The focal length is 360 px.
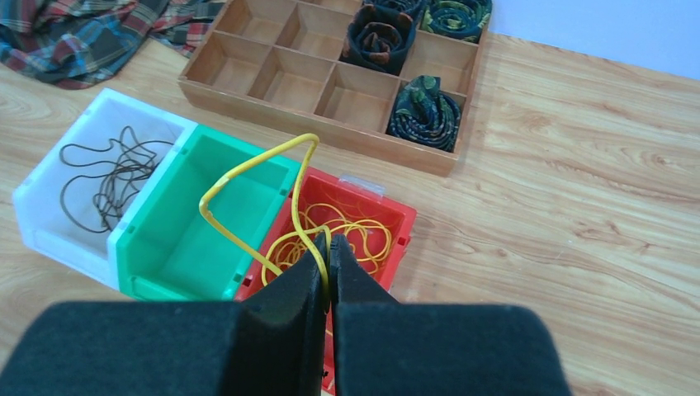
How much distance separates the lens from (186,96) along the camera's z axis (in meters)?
0.453

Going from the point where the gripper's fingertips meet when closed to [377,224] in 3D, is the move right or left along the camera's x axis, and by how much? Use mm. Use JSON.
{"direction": "right", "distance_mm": 39}

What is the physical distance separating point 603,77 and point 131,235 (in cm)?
62.0

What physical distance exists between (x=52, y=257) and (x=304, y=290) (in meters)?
0.403

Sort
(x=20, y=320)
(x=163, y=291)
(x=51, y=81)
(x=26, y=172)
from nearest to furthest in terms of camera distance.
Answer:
(x=163, y=291)
(x=20, y=320)
(x=26, y=172)
(x=51, y=81)

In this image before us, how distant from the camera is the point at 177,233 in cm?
38.9

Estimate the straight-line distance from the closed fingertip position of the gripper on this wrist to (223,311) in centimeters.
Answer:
11.6

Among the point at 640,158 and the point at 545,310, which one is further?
the point at 640,158

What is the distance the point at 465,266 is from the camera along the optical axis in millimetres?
394

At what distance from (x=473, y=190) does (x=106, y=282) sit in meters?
0.411

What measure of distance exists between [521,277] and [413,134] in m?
0.198

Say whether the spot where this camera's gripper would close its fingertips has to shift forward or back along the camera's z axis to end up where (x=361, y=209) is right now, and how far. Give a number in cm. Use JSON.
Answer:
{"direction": "forward", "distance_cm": 21.2}

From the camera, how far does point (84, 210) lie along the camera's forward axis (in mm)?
407

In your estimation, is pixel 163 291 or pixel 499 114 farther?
pixel 499 114

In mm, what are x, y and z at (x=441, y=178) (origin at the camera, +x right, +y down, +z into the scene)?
(116, -21, 435)

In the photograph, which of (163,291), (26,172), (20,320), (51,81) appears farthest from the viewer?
(51,81)

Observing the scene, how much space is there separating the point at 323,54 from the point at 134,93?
0.868 feet

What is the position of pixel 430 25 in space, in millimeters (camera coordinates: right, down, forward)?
(110, -223, 463)

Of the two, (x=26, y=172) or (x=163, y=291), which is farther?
(x=26, y=172)

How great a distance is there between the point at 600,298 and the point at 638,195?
146 mm

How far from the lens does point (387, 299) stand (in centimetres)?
8.0

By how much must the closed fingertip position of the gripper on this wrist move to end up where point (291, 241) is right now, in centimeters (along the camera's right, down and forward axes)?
(-4.8, 2.5, 20.1)

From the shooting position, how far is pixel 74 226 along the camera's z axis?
15.81 inches

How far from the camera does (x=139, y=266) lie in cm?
34.7

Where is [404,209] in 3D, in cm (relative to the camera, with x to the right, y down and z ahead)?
(5.4, 1.3, 33.6)

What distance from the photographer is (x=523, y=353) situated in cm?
3.1

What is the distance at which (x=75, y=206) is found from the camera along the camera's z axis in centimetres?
39.5
